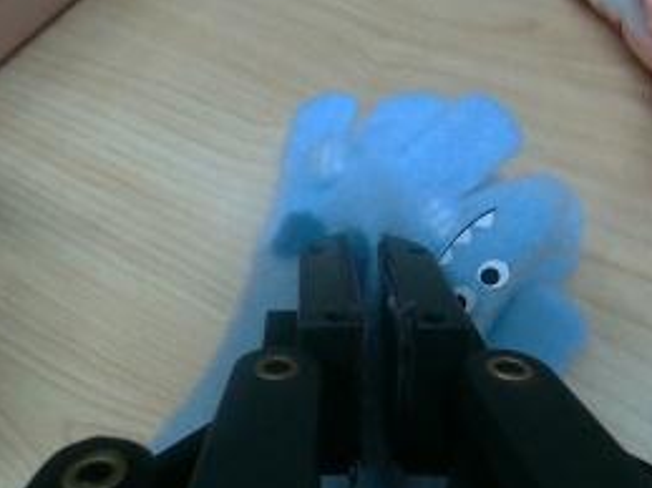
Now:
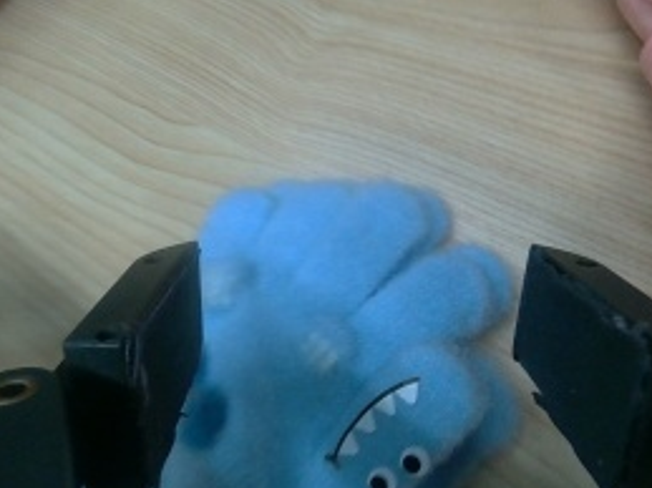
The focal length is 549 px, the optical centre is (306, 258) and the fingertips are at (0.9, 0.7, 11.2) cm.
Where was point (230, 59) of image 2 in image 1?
[303, 74]
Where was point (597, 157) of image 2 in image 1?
[626, 154]
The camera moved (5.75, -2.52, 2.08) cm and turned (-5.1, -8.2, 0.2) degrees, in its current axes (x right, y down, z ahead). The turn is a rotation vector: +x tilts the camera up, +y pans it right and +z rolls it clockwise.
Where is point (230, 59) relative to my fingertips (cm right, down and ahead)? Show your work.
Same point in image 1: (303, 74)
Lens distortion: small
Corrected for the turn = (303, 74) rotated by (5.1, 8.2, -0.2) degrees = (383, 16)
Parallax in x = 383 - 230 = 153 px
Pixels from centre = 383 - 306 = 77 px
Depth = (focal length * move right - pixels from centre * move ahead) / parallax = (549 * 5.75 - 77 * 2.08) / 153 = (3156.75 - 160.16) / 153 = 2996.59 / 153 = 19.6 cm
Right of the camera = (x - centre x) * depth / focal length = (230 - 306) * 19.6 / 549 = -2.7 cm
Down from the camera = (y - centre y) * depth / focal length = (59 - 258) * 19.6 / 549 = -7.1 cm
From the fingertips = (right, down, depth) - fingertips = (-2.7, -7.1, 19.6) - (0.9, 0.7, 11.2) = (-3.6, -7.8, 8.4) cm
Between the fingers? no
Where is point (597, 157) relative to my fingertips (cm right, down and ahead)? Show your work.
Same point in image 1: (626, 154)
Lens distortion: small
Corrected for the turn = (626, 154) rotated by (5.1, 8.2, -0.2) degrees = (751, 87)
Parallax in x = 751 - 597 = 154 px
Pixels from centre = 751 - 306 = 445 px
Depth = (focal length * move right - pixels from centre * move ahead) / parallax = (549 * 5.75 - 445 * 2.08) / 154 = (3156.75 - 925.6) / 154 = 2231.15 / 154 = 14.5 cm
Right of the camera = (x - centre x) * depth / focal length = (597 - 306) * 14.5 / 549 = 7.7 cm
Down from the camera = (y - centre y) * depth / focal length = (157 - 258) * 14.5 / 549 = -2.7 cm
From the fingertips = (right, down, depth) - fingertips = (7.7, -2.7, 14.5) - (0.9, 0.7, 11.2) = (6.8, -3.4, 3.3) cm
Between the fingers? no
